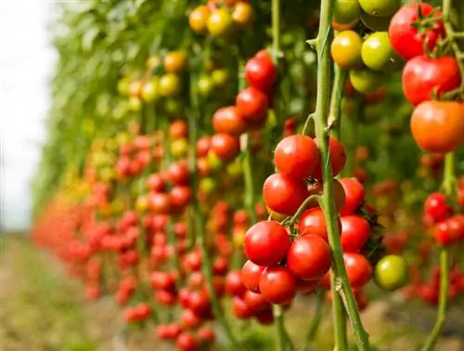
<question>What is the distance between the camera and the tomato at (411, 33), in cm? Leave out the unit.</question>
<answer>79.1</answer>
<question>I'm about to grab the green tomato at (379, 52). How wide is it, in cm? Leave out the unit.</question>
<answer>4.0</answer>
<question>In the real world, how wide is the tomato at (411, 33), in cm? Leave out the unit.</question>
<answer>4.9</answer>
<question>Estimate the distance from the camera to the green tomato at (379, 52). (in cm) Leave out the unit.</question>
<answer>92.3</answer>
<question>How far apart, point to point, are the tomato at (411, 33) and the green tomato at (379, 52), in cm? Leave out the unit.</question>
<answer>13.2</answer>
